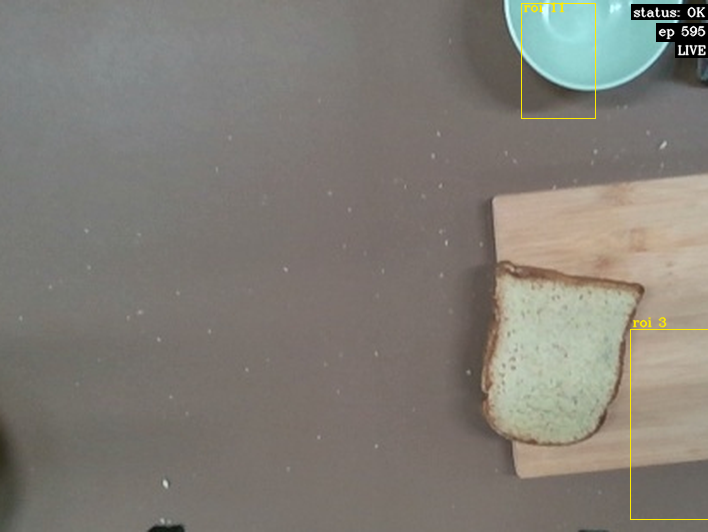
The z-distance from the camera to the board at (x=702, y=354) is 51.0 cm.
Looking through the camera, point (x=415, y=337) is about 55.0 cm away.
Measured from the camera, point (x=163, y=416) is 58.5 cm away.
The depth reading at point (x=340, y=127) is 52.7 cm.
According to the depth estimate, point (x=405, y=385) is 55.7 cm from the camera.
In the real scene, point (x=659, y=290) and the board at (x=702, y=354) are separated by 6.6 cm, point to point.
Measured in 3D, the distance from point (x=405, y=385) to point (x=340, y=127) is 21.7 cm.
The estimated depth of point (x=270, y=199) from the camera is 54.2 cm.
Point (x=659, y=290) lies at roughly 50.6 cm from the camera.
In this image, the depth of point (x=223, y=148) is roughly 54.0 cm.
